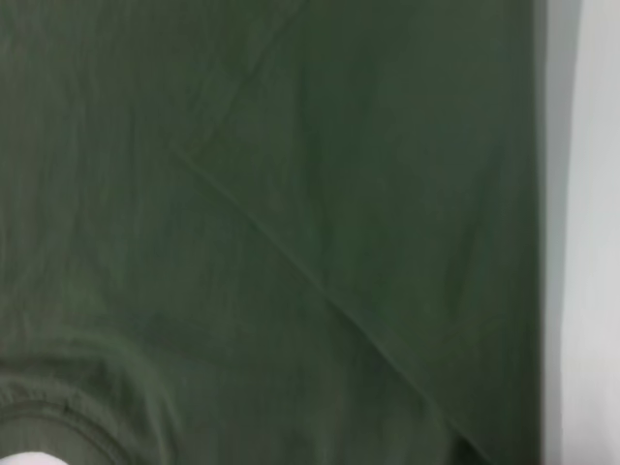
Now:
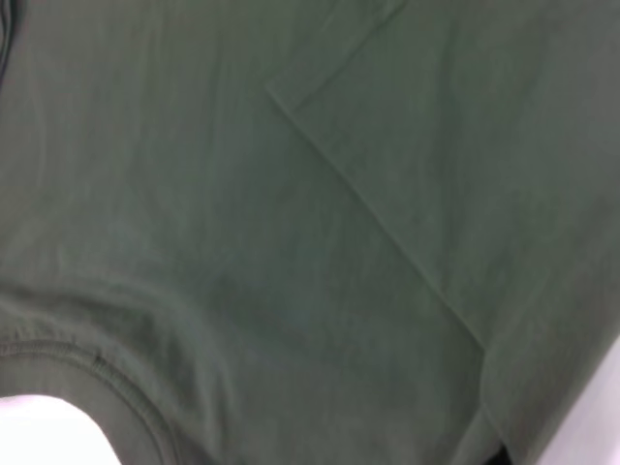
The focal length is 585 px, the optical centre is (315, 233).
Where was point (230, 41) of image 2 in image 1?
[138, 114]
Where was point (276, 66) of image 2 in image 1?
[176, 128]
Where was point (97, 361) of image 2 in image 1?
[66, 411]
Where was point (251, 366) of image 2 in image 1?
[188, 389]
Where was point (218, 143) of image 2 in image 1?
[139, 202]
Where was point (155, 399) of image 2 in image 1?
[115, 435]
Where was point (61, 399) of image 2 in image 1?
[41, 452]
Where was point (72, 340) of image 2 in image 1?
[43, 397]
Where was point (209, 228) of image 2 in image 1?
[141, 275]
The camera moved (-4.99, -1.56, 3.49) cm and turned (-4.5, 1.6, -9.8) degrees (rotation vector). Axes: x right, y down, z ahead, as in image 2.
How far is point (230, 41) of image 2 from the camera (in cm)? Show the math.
Match in image 1: (138, 114)
Lens distortion: small
With the camera's turn undone = (138, 114) rotated by (4.5, -1.6, 9.8) degrees = (144, 33)
Shift in x = 144 − 230 = -86 px
Pixels from centre = 144 − 315 = -171 px
Depth = (focal length × move right − pixels from centre × move ahead) ÷ shift = (585 × (-4.99) − (-171) × 3.49) ÷ (-86) = (-2919.15 − (-596.79)) ÷ (-86) = -2322.36 ÷ (-86) = 27.0 cm
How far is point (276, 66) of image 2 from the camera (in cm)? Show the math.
Match in image 1: (176, 128)
Lens distortion: small
With the camera's turn undone = (176, 128) rotated by (4.5, -1.6, 9.8) degrees = (180, 55)
Shift in x = 180 − 276 = -96 px
Pixels from centre = 180 − 315 = -135 px
Depth = (focal length × move right − pixels from centre × move ahead) ÷ shift = (585 × (-4.99) − (-135) × 3.49) ÷ (-96) = (-2919.15 − (-471.15)) ÷ (-96) = -2448 ÷ (-96) = 25.5 cm
